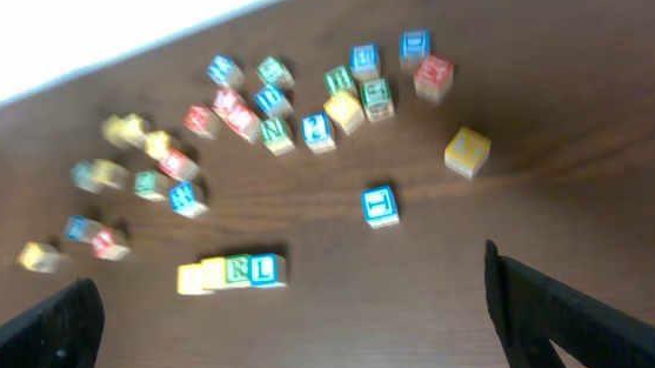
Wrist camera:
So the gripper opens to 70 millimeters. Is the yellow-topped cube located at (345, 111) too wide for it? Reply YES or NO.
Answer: NO.
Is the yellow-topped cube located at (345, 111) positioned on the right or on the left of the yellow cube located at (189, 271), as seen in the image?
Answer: Right.
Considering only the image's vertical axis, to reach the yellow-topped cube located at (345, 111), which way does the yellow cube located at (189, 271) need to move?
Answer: Up.
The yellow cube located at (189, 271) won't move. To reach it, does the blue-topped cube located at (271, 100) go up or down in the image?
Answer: Down.
